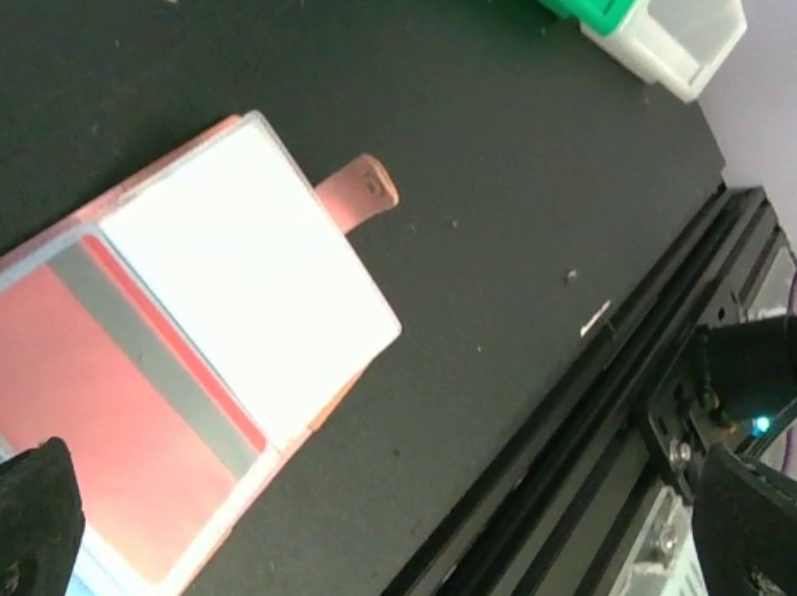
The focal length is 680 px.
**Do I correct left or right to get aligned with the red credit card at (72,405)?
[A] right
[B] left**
[B] left

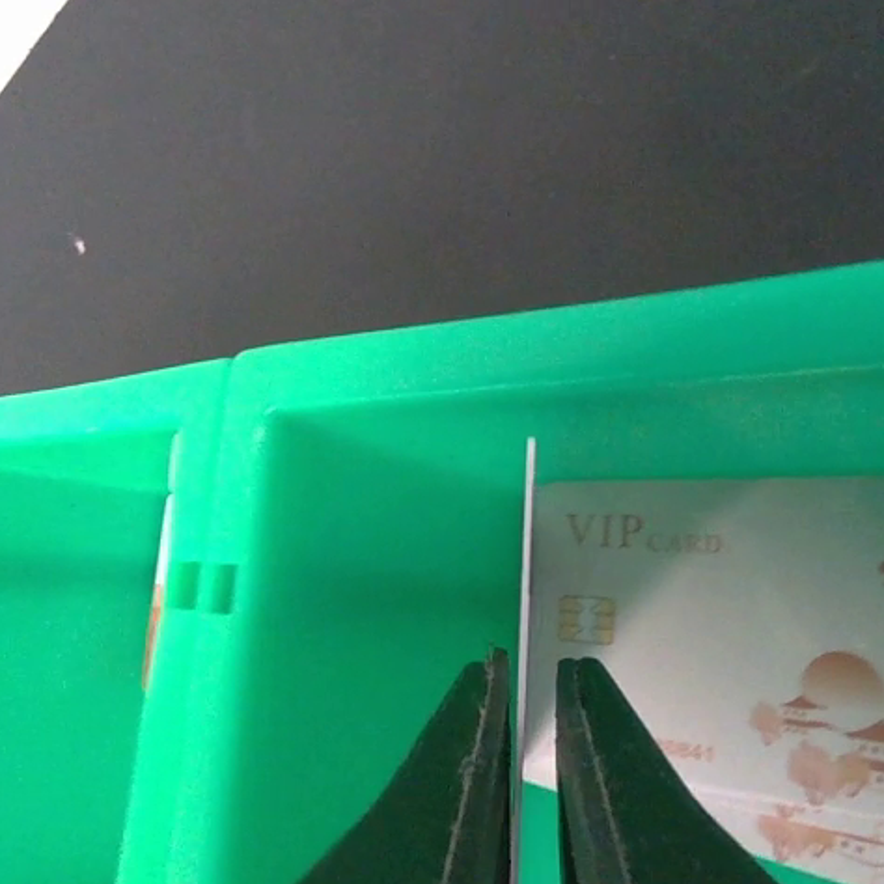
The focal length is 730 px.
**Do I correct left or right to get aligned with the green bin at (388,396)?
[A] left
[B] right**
[A] left

